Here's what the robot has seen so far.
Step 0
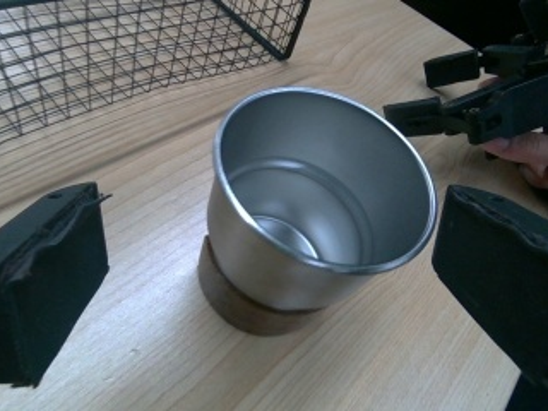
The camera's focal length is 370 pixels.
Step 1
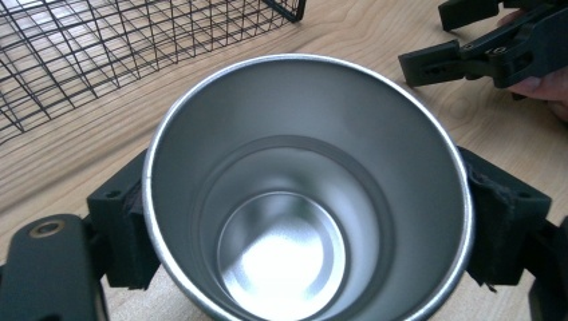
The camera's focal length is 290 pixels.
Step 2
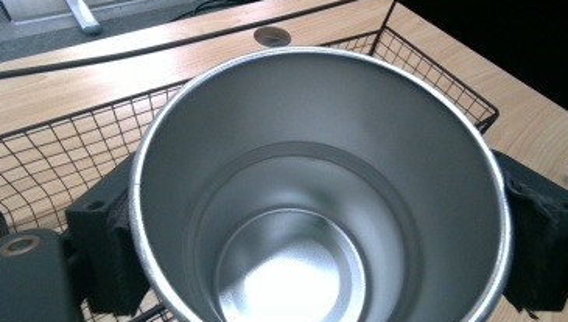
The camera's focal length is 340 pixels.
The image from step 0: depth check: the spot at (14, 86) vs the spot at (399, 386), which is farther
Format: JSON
{"answer": "spot at (14, 86)"}
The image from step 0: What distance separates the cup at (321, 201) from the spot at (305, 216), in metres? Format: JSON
{"answer_m": 0.013}
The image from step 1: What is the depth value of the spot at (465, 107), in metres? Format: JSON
{"answer_m": 0.211}
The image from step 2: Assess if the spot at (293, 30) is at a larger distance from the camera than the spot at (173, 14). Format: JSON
{"answer": false}
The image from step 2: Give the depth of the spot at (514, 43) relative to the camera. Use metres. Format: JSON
{"answer_m": 0.701}
